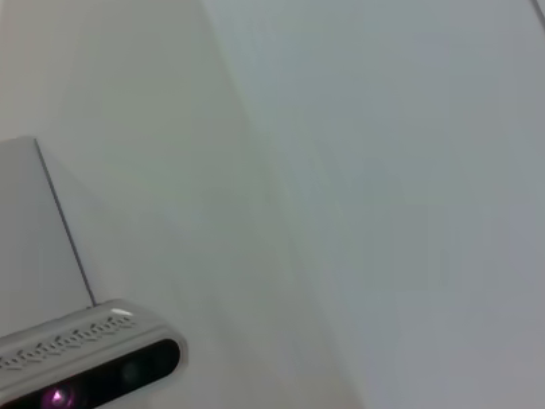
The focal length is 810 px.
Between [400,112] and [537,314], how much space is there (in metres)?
0.190

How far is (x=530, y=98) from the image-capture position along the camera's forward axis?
1.778 ft

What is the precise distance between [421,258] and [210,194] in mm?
400

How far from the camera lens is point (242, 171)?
92.6 centimetres

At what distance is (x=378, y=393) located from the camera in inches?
31.54

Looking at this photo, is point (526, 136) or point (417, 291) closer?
point (526, 136)

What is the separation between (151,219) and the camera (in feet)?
3.990

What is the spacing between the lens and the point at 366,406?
827mm

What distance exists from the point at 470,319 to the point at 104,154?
82.0 centimetres

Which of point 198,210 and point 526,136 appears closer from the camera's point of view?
point 526,136

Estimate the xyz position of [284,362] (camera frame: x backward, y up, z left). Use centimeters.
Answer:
(-96.1, -18.6, -1.4)

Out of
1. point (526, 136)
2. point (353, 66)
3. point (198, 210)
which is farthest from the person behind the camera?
point (198, 210)

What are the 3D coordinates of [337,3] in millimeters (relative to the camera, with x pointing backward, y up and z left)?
(-693, 172, -55)

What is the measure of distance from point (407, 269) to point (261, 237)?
0.261 meters

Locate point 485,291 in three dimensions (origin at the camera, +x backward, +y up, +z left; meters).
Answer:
(-0.624, -0.066, -0.163)

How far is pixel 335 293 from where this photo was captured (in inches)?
32.34

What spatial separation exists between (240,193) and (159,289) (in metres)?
0.373

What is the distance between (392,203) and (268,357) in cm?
36.8

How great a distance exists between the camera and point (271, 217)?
89.5cm

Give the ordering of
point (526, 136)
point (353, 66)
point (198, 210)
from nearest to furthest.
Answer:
1. point (526, 136)
2. point (353, 66)
3. point (198, 210)

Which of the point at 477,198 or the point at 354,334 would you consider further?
the point at 354,334

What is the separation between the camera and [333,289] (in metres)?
0.822

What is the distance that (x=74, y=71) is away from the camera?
1340mm
